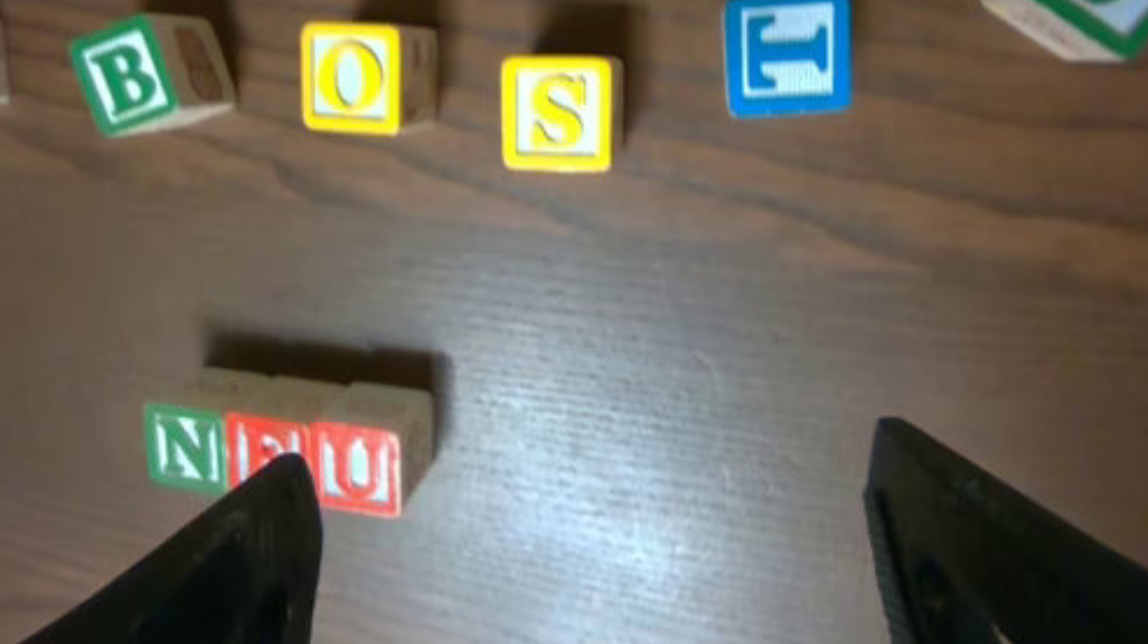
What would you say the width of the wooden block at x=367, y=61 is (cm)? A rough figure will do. roughly 4 centimetres
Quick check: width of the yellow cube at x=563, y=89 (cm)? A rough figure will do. roughly 3 centimetres
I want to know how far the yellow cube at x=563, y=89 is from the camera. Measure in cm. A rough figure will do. roughly 20 centimetres
